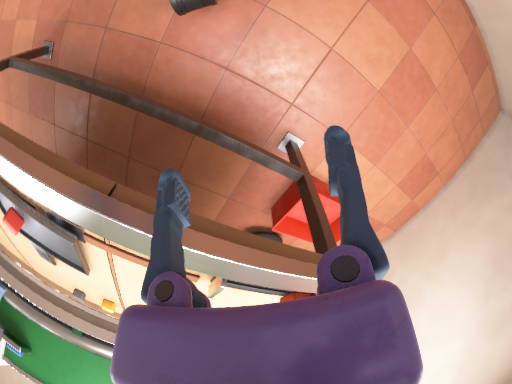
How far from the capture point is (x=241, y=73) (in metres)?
0.762

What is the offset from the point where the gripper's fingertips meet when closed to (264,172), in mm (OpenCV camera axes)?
(52, -90, 987)

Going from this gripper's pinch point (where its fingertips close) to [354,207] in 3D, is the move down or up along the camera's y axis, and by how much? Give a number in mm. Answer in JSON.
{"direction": "down", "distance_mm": 27}

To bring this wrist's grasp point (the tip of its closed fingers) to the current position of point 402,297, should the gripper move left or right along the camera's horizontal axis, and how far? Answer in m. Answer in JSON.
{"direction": "right", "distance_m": 0.038}

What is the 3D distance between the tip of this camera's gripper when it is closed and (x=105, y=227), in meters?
0.214

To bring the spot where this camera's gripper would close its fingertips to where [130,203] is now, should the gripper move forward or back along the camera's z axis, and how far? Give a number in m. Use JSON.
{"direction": "forward", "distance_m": 0.124}

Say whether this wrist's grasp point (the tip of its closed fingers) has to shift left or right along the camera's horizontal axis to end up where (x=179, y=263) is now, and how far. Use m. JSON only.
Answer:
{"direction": "left", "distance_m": 0.034}

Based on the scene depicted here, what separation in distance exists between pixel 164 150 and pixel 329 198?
0.944 m

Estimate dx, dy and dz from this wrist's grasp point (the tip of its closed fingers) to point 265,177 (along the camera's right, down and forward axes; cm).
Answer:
(5.8, -6.4, 101.0)

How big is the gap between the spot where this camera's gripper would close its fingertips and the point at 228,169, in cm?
98.3

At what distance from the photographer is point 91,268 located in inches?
14.43

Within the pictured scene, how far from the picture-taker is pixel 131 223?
20.5 cm

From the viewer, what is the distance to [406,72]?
0.699m

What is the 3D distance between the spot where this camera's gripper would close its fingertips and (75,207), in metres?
0.235

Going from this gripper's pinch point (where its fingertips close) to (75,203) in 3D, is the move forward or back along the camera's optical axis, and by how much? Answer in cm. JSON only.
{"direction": "forward", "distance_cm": 3.9}

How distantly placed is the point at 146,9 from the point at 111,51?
0.267m

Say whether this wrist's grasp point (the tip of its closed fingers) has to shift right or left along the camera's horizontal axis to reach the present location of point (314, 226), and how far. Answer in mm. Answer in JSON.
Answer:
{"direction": "right", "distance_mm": 180}

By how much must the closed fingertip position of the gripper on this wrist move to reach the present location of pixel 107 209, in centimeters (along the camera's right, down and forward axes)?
(-18.0, 4.2, 6.2)

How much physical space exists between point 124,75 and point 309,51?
2.879ft

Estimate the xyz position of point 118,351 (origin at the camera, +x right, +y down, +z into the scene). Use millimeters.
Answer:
(-41, 47, 35)
